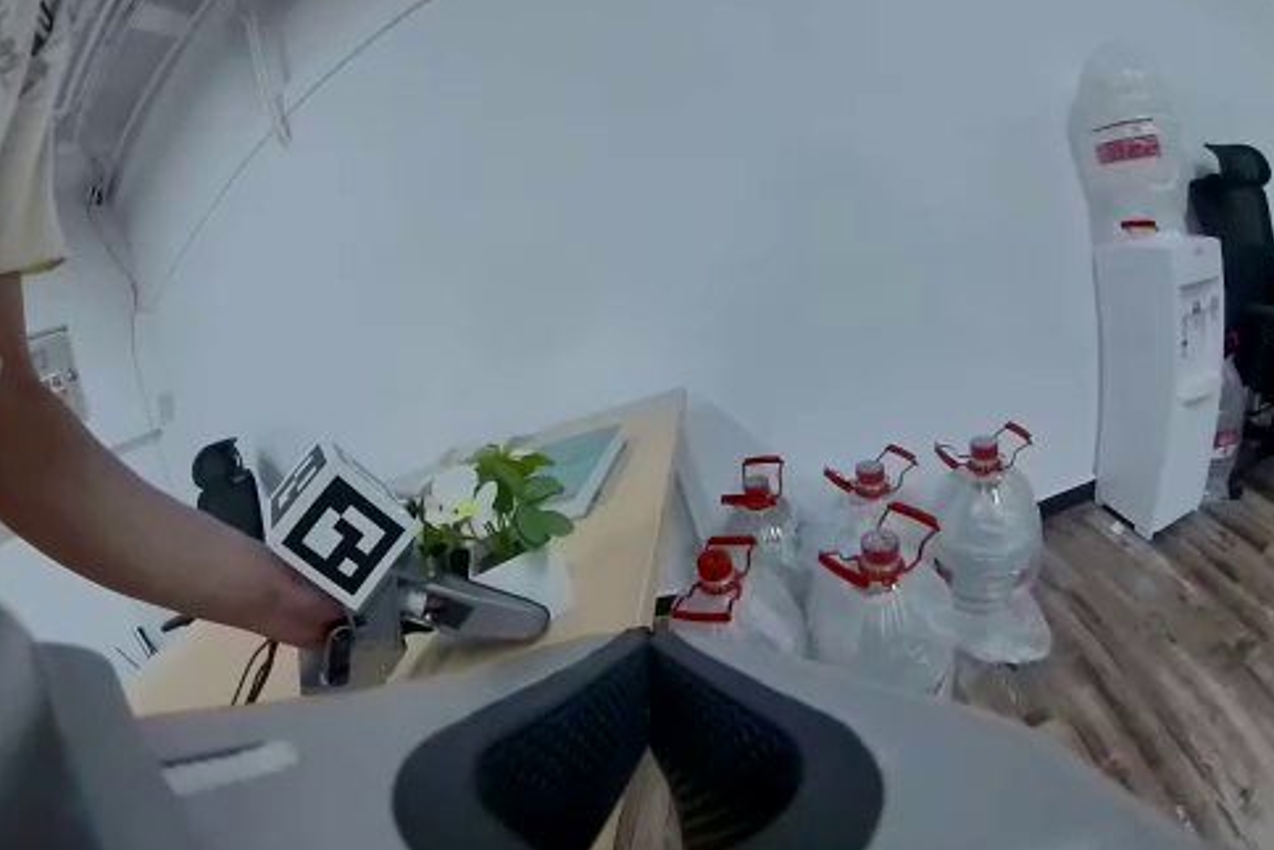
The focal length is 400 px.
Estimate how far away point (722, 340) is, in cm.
93.3
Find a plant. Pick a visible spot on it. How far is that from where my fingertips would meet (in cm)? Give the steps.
Where the fingertips would meet: pixel (628, 628), depth: about 10.7 cm
Plant: pixel (488, 501), depth: about 27.4 cm
Ahead = object depth - fingertip depth = 27.4 - 10.7 = 16.7 cm
Right of the fingertips: about -11.2 cm
Down from the fingertips: about -0.9 cm
Straight-line distance = sqrt(ahead^2 + right^2 + down^2) = sqrt(16.7^2 + (-11.2)^2 + (-0.9)^2) = 20.1 cm
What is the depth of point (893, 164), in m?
0.736
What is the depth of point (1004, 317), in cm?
80.5
